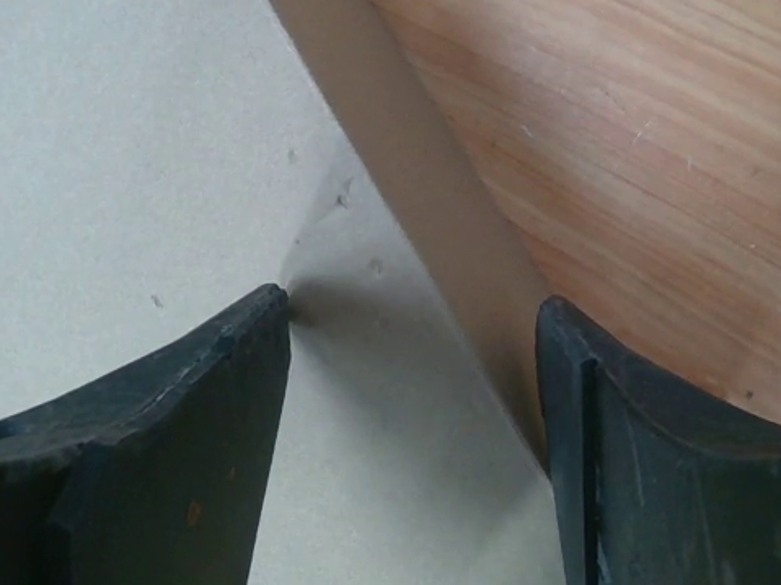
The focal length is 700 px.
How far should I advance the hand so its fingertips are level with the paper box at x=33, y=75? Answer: Something like 5.7 cm.
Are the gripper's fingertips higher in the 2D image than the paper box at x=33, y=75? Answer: No.
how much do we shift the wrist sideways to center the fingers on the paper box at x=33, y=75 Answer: It comes to 9.6 cm to the left.
